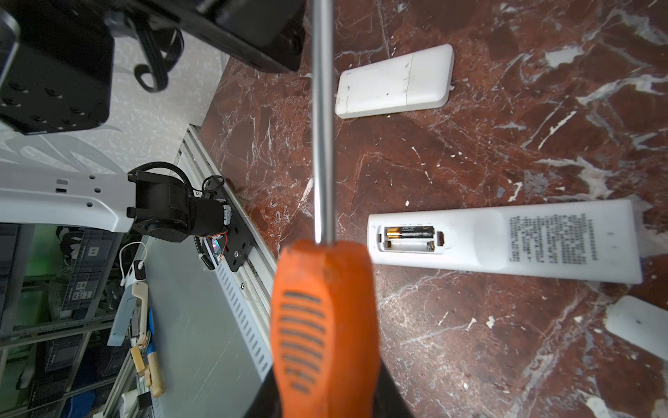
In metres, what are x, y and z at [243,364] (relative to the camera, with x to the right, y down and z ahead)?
(-0.129, 0.224, 0.368)

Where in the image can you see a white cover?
[639,326]

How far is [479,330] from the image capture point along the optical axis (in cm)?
19.6

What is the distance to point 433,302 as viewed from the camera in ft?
0.722

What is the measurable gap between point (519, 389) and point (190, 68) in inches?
29.08

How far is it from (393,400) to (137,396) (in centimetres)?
75.3

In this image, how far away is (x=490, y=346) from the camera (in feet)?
0.626

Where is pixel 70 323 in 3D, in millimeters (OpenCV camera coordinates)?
(-2235, 916, 2051)

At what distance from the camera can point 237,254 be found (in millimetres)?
398

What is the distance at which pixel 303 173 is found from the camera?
0.343 meters

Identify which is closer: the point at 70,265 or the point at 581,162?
the point at 581,162

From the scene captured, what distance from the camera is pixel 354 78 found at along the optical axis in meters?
0.282

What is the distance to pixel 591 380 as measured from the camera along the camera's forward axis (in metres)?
0.157

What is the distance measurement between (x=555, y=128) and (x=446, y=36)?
13.4 cm

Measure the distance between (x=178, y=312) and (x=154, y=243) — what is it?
241mm

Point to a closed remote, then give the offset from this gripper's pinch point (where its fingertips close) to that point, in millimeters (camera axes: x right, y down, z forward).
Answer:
(394,81), offset (74, -179, 156)

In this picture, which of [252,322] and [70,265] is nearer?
[252,322]

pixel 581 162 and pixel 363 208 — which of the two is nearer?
pixel 581 162

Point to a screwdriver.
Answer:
(322, 307)

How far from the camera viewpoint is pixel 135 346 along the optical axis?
0.554 meters
